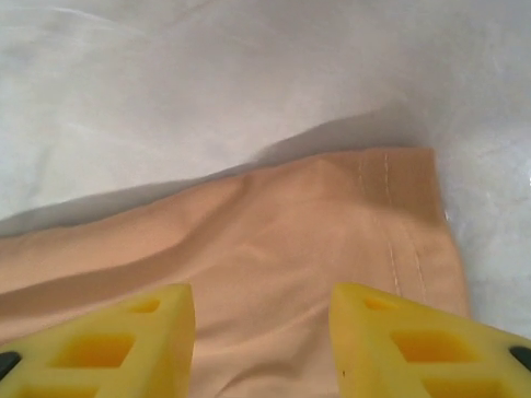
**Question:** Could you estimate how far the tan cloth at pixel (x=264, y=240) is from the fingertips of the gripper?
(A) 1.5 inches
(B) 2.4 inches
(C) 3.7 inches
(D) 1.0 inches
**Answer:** A

